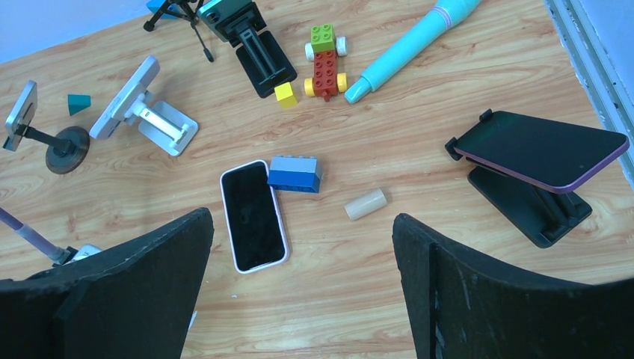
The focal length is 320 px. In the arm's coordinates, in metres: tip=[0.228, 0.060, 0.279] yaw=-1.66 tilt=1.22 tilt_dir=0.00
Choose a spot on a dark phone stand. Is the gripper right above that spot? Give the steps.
Dark phone stand: at (267, 66)
Where the gripper would land: (364, 261)
Gap right in the image ≈ -0.127 m
Gap up in the image ≈ 0.286 m
Image right, in the arm's axes = (cos(yaw), sin(yaw)) = (cos(-1.66), sin(-1.66)) = (-0.089, -0.996)
Image up, in the arm's axes = (-sin(yaw), cos(yaw)) = (0.996, -0.089)
Move = gap right · image right + gap up · image up = -0.127 · (-0.089, -0.996) + 0.286 · (0.996, -0.089) = (0.296, 0.101) m
New position = tip + move = (0.228, 0.060) + (0.296, 0.101) = (0.524, 0.161) m
Length of the move = √(0.296² + 0.101²) = 0.313 m
Lined up (within 0.02 m)? 0.313 ≥ 0.02, so no
